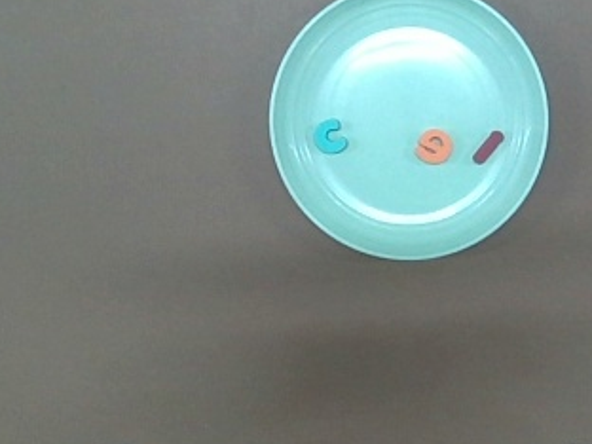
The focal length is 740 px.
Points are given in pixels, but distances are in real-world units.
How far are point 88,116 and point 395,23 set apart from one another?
23.8 cm

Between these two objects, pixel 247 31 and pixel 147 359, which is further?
pixel 147 359

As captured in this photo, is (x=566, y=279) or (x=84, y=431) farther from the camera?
(x=84, y=431)

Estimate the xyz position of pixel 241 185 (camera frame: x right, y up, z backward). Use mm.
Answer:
(-39, 28, -562)

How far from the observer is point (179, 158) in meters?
0.56

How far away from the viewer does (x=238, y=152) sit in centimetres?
55.8

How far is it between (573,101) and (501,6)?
8.8 cm

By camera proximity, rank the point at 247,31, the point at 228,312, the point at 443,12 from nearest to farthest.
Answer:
the point at 443,12
the point at 247,31
the point at 228,312

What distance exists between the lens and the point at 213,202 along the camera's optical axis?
22.33 inches

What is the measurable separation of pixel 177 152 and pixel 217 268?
9.2 centimetres

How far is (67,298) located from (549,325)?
1.216 ft

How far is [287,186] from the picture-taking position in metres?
0.53

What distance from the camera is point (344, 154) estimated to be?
540mm

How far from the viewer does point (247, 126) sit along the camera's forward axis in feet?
1.82

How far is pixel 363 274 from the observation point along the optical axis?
1.841 ft

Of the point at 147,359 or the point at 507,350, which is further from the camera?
the point at 147,359

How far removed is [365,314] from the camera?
566 mm

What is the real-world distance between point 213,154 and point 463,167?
0.19m

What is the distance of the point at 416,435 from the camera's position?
0.58m

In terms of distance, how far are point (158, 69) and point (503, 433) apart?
383 millimetres

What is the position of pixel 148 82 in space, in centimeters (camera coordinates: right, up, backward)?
(-10.7, 10.4, -55.8)

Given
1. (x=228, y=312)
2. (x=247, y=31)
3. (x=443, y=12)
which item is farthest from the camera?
(x=228, y=312)

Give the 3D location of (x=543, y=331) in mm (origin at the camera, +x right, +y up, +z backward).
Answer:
(190, -84, -549)
